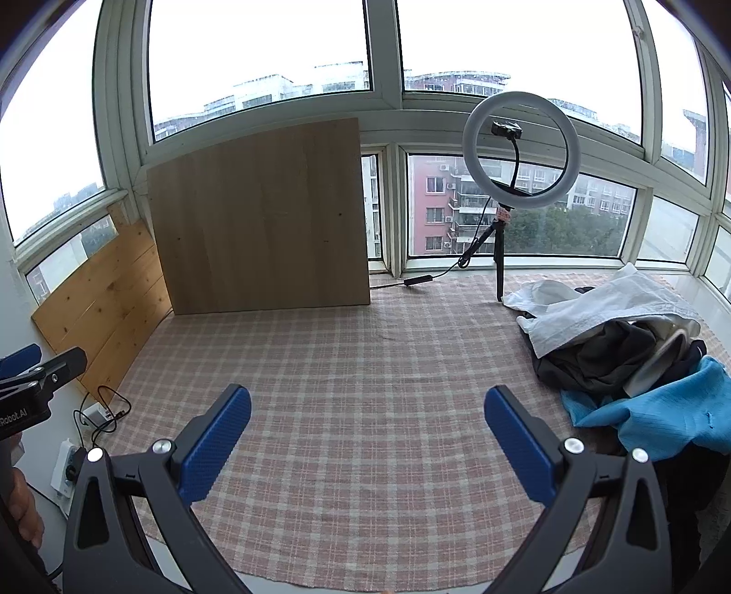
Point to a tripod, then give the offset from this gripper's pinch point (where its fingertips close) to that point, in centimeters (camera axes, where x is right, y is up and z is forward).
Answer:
[500, 255], offset (29.6, 14.6, 44.2)

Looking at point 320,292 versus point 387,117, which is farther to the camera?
point 320,292

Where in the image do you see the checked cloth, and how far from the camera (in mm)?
(365, 365), 481 mm

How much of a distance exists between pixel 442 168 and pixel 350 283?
13.80 inches

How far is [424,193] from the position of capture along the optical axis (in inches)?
25.08

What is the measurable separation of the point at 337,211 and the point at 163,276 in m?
0.485

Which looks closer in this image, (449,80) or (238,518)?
(238,518)

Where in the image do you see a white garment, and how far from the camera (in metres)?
(594, 306), 0.347 metres

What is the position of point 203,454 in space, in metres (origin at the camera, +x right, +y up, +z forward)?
(-0.053, -0.048, 0.071)

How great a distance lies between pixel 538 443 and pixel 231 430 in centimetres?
10.9

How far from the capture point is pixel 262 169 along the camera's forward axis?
495 millimetres

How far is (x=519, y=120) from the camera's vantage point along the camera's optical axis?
1.468 ft

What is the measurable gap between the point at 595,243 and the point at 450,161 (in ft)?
1.914

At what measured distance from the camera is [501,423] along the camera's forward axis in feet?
0.308

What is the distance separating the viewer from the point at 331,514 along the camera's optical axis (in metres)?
0.276

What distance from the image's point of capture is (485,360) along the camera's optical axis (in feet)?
1.530

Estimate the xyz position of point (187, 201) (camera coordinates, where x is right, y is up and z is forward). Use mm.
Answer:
(-407, 234, 513)

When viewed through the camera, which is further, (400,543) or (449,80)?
(449,80)

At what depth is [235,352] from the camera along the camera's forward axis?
0.524 meters

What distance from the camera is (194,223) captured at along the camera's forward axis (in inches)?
21.11
